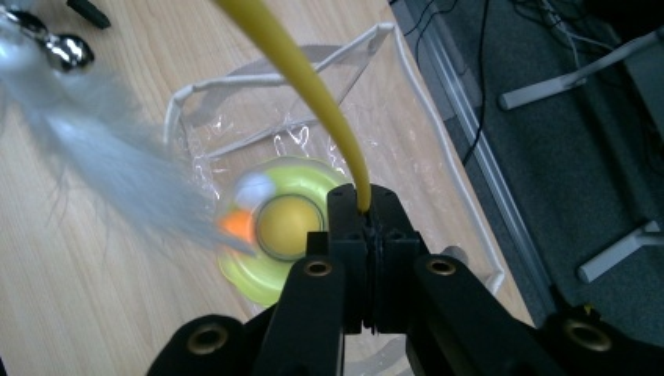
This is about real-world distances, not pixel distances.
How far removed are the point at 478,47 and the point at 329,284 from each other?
1708 mm

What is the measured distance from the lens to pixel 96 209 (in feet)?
1.242

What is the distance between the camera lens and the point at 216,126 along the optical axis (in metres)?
0.432

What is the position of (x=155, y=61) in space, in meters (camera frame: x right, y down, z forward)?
(-0.219, -0.157, 0.422)

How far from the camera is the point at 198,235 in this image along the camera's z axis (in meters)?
0.404

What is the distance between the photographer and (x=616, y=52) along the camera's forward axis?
142.4 cm

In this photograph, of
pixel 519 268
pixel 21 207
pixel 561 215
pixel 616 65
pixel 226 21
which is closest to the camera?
pixel 21 207

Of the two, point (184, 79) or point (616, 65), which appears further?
point (616, 65)

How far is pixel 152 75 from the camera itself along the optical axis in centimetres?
41.8

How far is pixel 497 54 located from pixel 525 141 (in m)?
0.417

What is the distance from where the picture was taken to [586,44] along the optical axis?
1.704 meters

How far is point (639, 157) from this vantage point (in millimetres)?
1678

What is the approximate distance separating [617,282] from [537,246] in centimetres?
45.3

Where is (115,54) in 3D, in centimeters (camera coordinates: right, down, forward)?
(-26.4, -16.3, 41.2)

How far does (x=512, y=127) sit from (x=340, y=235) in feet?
5.352

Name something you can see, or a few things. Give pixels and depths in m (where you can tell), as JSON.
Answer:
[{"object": "small metal bell", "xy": [69, 50], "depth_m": 0.379}, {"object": "curved yellow wire", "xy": [313, 94]}]

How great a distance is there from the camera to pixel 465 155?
1396 mm

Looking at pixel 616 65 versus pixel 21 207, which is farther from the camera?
pixel 616 65
